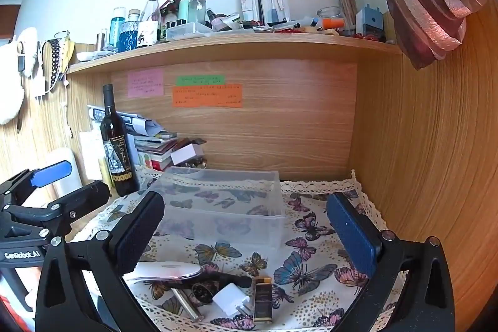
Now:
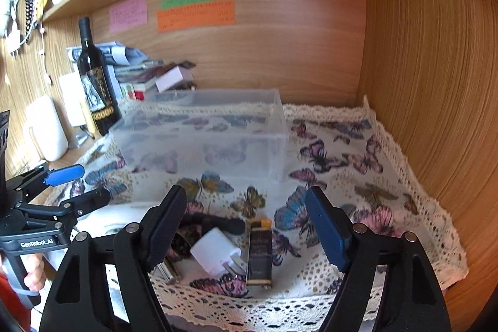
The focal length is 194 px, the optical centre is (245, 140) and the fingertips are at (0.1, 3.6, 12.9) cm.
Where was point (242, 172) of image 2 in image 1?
[248, 241]
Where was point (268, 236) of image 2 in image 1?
[269, 288]
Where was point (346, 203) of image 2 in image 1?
[330, 263]
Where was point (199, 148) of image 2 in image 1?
[211, 220]
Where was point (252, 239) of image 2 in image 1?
[257, 290]
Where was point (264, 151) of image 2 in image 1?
[265, 224]
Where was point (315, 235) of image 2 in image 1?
[305, 286]
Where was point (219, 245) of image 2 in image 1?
[233, 294]
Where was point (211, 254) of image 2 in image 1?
[228, 301]
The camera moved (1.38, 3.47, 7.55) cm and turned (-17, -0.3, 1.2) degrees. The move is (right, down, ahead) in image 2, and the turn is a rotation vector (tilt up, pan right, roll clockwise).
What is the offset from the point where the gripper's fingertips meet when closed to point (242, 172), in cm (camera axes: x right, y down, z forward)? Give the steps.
In image 1: (248, 241)
Lens distortion: too large to triangulate
Estimated depth ~ 25.9 cm
Right of the camera = (x - centre x) * depth / focal length = (242 - 245) * 25.9 / 194 = -0.4 cm
Down from the camera = (y - centre y) * depth / focal length = (172 - 140) * 25.9 / 194 = 4.3 cm
From the fingertips = (right, down, depth) - fingertips = (-0.4, 4.3, 25.9) - (0.1, 3.6, 12.9) = (-0.5, 0.7, 13.0) cm
Is that point where the fingertips would close? no
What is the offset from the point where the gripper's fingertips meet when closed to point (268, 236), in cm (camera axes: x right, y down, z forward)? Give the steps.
In image 1: (269, 288)
Lens distortion: too large to triangulate
Estimated depth ~ 17.9 cm
Right of the camera ~ 2.3 cm
Down from the camera ~ 9.7 cm
From the fingertips = (right, down, depth) - fingertips = (2.3, 9.7, 17.9) - (0.1, 3.6, 12.9) = (2.2, 6.1, 5.0) cm
Is that point where the fingertips would close? no
